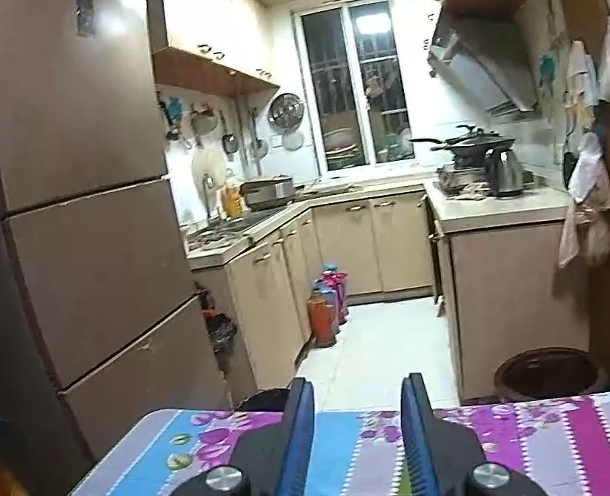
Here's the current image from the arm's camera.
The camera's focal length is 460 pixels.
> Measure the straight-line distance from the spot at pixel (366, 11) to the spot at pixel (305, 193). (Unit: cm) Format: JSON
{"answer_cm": 155.2}
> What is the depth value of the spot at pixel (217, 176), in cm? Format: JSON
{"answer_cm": 298.5}
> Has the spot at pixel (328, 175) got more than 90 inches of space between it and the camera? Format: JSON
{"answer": true}
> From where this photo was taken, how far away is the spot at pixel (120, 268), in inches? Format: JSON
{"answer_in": 39.8}
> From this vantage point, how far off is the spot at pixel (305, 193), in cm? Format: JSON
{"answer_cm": 325.6}
